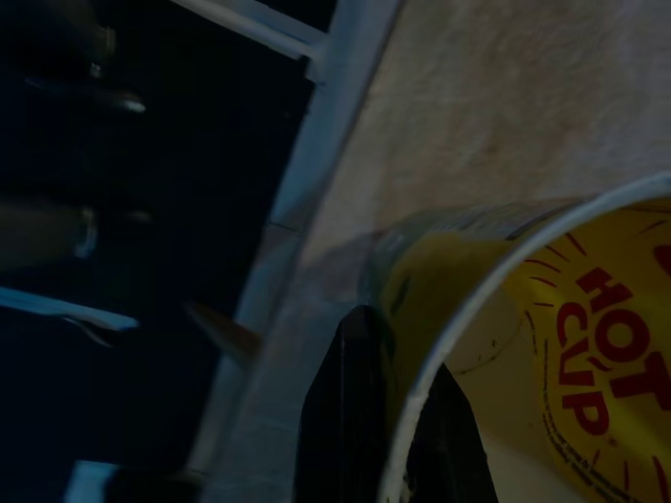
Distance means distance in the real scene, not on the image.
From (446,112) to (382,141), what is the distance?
37 mm

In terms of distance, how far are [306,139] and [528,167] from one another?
67.2 cm

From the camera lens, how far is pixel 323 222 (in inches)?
7.47

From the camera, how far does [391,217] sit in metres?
0.197

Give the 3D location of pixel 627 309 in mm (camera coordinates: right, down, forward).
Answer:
(71, 15, 102)

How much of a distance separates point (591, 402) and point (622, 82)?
8.19 inches

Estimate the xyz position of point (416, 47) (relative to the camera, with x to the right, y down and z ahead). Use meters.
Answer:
(0.039, -0.094, 0.199)

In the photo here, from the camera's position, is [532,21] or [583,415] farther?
[532,21]

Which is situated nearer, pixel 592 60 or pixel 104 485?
pixel 592 60

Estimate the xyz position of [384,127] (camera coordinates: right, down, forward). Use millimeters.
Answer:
(23, -55, 195)

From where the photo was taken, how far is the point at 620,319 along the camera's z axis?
0.339 feet

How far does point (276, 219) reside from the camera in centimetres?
88.1

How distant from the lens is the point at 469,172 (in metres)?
0.209

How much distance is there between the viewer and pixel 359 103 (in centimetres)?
19.2

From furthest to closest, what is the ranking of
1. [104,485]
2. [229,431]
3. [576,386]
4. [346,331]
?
1. [104,485]
2. [229,431]
3. [576,386]
4. [346,331]

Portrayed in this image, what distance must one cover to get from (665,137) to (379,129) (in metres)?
0.183

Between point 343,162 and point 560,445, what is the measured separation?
133 millimetres

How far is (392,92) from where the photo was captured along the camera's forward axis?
19.6 centimetres

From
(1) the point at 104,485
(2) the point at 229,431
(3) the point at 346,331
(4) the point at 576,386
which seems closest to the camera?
(3) the point at 346,331

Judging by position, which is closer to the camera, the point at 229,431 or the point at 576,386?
the point at 576,386

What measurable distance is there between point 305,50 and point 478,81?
2.378ft

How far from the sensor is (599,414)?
107 millimetres

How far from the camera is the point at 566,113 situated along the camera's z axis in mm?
226
